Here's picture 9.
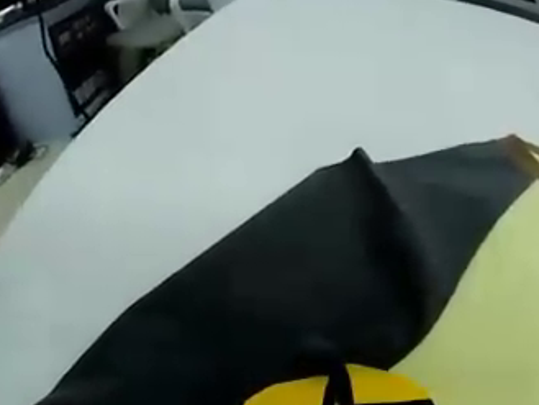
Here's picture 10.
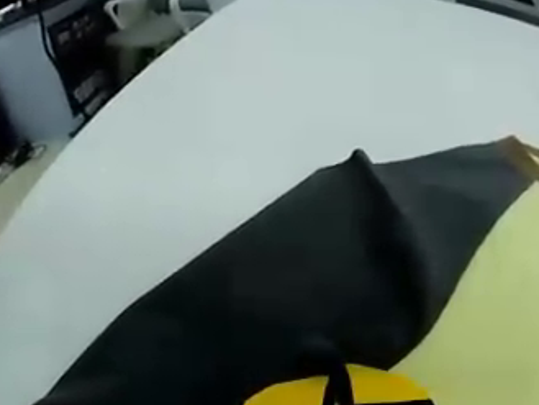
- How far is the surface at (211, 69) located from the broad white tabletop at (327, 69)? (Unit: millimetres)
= 116
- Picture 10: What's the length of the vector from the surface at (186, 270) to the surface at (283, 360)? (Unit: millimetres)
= 62
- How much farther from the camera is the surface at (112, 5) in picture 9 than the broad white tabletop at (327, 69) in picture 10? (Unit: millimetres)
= 1229
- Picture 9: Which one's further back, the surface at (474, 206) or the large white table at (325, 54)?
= large white table at (325, 54)
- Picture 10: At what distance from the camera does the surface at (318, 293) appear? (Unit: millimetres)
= 139
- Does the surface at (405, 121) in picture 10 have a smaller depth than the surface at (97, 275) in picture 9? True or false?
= False
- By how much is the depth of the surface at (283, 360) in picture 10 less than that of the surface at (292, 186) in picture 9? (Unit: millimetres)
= 81
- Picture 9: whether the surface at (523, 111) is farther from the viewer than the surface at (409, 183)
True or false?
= True
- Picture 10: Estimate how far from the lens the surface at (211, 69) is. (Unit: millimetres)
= 336
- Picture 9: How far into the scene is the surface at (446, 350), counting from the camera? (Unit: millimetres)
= 117
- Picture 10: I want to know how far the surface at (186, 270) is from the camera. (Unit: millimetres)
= 154
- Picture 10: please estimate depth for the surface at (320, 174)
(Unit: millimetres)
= 195
